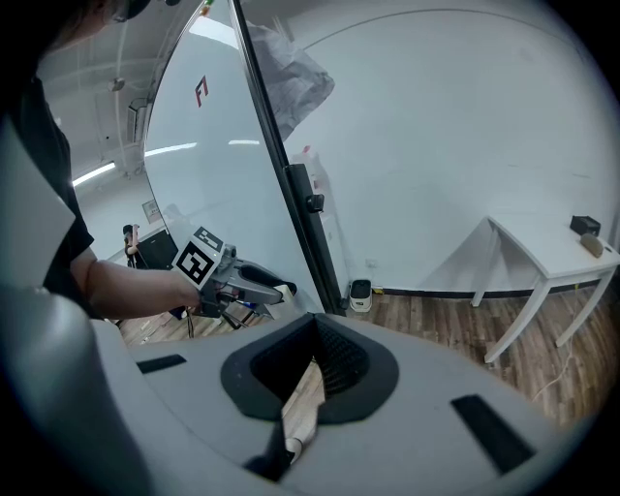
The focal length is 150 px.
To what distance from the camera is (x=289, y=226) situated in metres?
0.241

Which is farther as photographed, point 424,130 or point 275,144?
point 424,130

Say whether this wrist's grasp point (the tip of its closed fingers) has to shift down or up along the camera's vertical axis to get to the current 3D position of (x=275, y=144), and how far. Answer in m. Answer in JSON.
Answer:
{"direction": "up", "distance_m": 0.192}

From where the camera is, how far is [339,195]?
3.444ft

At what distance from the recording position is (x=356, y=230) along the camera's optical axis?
111.9cm

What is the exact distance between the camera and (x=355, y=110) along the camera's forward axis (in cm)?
72.0

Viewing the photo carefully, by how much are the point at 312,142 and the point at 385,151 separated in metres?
0.513

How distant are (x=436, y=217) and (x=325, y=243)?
3.310 ft

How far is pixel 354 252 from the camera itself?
1220 mm

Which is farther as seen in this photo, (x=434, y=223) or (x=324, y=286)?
(x=434, y=223)

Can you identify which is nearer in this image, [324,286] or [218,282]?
[218,282]

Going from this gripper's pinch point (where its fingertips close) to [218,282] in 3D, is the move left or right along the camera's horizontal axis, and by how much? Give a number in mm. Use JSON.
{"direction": "left", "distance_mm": 141}

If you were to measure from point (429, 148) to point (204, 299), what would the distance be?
1193 mm

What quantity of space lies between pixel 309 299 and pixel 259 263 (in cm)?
15.0

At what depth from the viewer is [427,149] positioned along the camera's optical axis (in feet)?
2.126

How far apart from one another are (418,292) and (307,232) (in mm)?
1374

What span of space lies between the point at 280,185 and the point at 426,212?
1.032 meters

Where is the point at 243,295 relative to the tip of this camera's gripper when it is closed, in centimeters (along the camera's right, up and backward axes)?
(-11.0, -3.5, -12.2)

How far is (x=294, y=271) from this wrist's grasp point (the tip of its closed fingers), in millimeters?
191

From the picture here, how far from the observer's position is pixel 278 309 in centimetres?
28.3

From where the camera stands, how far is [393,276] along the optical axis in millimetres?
1159

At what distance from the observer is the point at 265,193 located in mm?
230

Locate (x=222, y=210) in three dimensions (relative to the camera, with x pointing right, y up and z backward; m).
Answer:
(-0.218, 0.082, -0.318)

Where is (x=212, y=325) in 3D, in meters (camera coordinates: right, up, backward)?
(-1.253, -1.015, -1.492)

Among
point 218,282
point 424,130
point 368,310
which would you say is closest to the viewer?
point 218,282

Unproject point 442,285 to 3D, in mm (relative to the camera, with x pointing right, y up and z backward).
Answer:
(1102, -346, -971)

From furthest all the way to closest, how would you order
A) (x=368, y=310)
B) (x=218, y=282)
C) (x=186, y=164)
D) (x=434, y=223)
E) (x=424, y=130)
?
1. (x=368, y=310)
2. (x=434, y=223)
3. (x=424, y=130)
4. (x=186, y=164)
5. (x=218, y=282)
